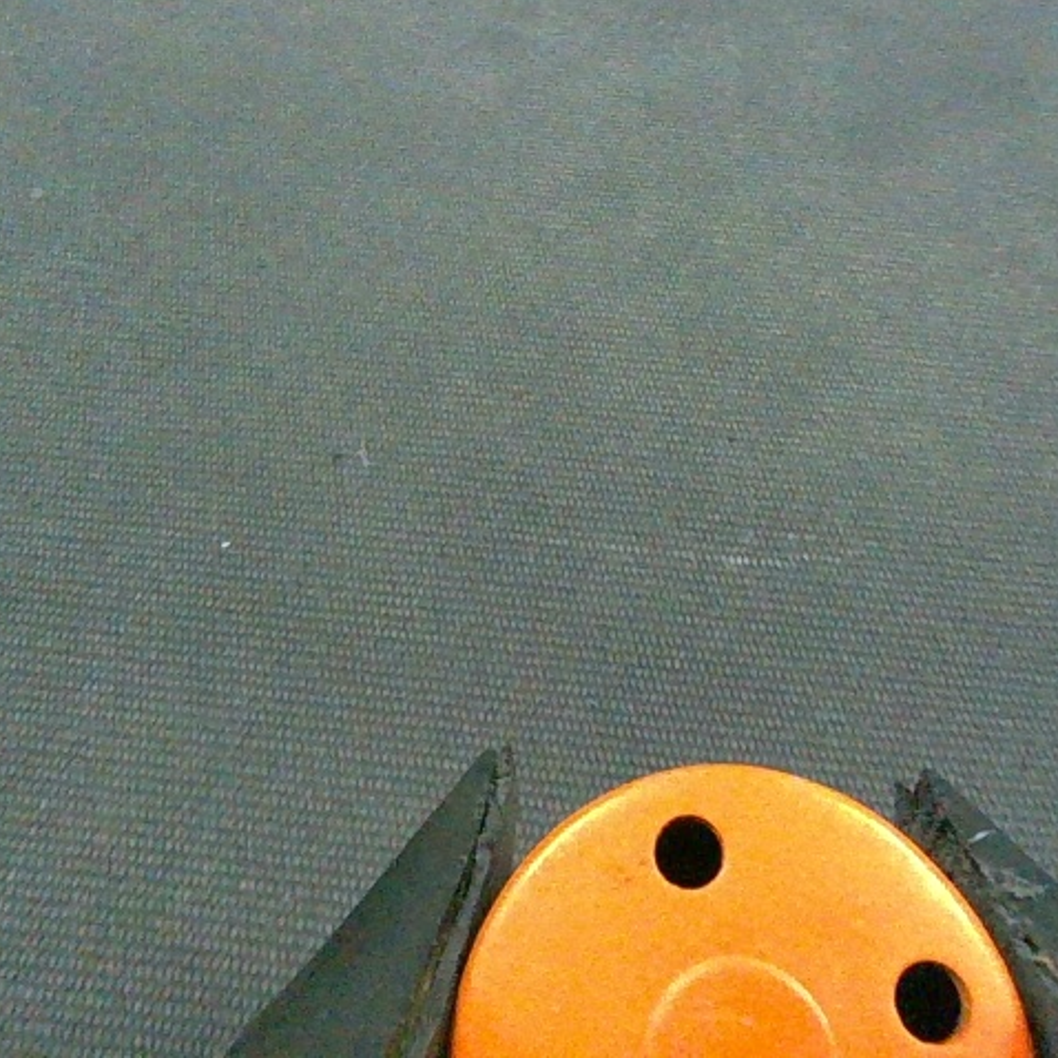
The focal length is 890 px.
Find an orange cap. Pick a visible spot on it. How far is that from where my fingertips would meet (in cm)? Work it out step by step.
Where the fingertips would meet: pixel (663, 746), depth: about 10.1 cm
Orange cap: pixel (729, 913), depth: about 7.2 cm
Forward = object depth - fingertip depth = 7.2 - 10.1 = -2.9 cm
Right of the fingertips: about 0.3 cm
Down from the fingertips: about 0.7 cm
Distance = sqrt(forward^2 + right^2 + down^2) = sqrt((-2.9)^2 + 0.3^2 + 0.7^2) = 3.0 cm
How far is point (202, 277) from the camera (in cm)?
21.0
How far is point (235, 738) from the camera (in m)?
0.16
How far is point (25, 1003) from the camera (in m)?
0.14
